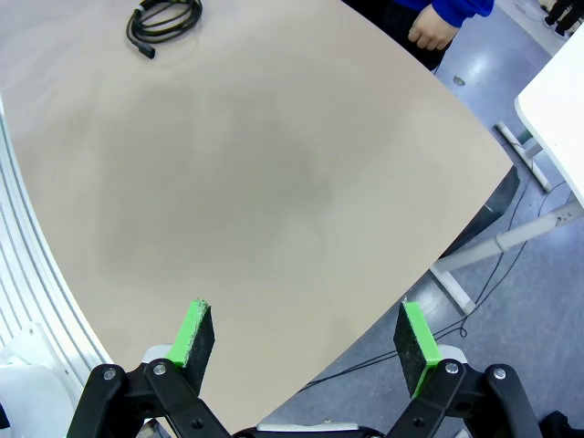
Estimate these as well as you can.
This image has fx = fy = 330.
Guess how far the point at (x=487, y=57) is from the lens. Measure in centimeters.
It's about 183.9 cm away.
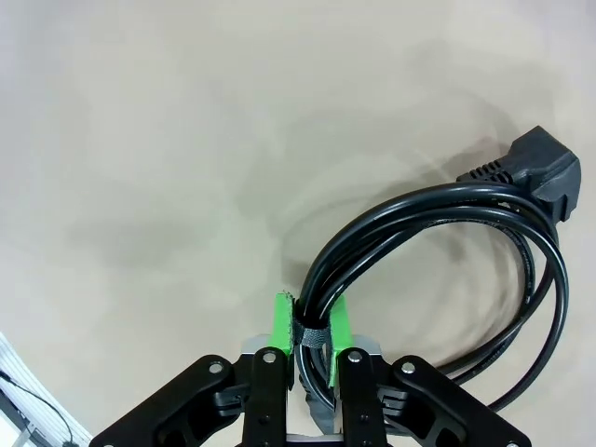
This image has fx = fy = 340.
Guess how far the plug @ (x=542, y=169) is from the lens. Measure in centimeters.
It's about 10.2 cm away.
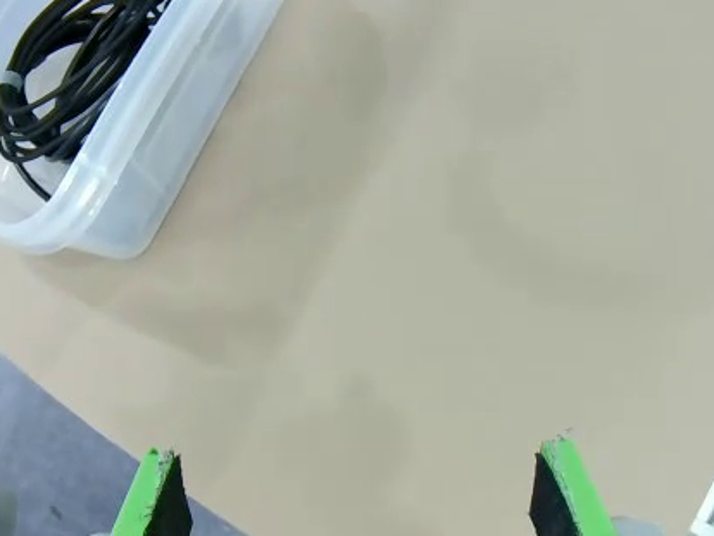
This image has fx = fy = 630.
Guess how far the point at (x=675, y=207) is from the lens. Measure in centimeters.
It's about 33.8 cm away.
